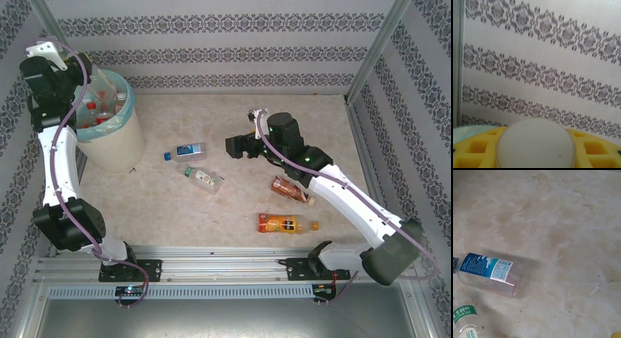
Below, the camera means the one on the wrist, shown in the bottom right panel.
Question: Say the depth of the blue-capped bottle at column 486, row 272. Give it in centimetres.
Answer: 38.7 cm

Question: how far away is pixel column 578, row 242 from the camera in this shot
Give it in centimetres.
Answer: 46.2 cm

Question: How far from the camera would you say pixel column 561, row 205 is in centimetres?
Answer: 52.3 cm

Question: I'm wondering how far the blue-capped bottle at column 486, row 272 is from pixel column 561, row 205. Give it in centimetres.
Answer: 23.5 cm

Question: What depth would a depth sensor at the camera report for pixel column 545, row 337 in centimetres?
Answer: 37.1 cm

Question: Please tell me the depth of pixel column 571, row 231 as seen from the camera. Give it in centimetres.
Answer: 47.8 cm

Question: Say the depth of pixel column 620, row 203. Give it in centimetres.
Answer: 49.8 cm

